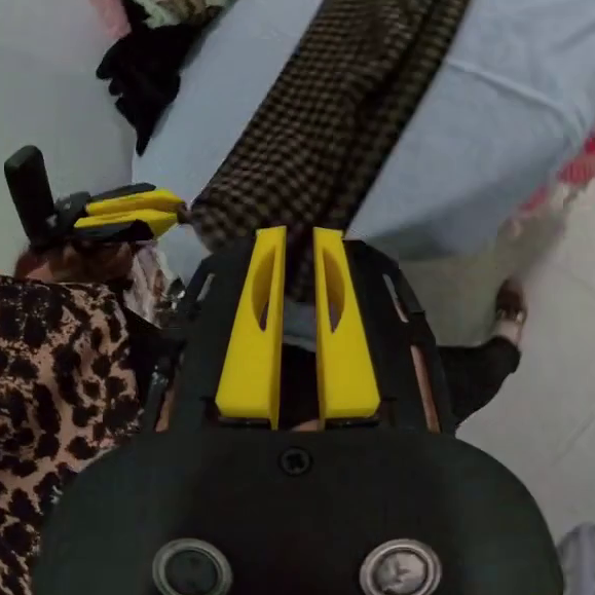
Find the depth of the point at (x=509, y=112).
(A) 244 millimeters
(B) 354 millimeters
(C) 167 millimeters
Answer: (A)
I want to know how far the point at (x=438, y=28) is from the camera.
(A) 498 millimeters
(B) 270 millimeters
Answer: (B)
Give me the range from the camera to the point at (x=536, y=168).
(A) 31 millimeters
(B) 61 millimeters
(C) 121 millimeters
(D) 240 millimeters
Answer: (D)
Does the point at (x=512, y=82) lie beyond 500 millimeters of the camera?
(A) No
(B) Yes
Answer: (A)
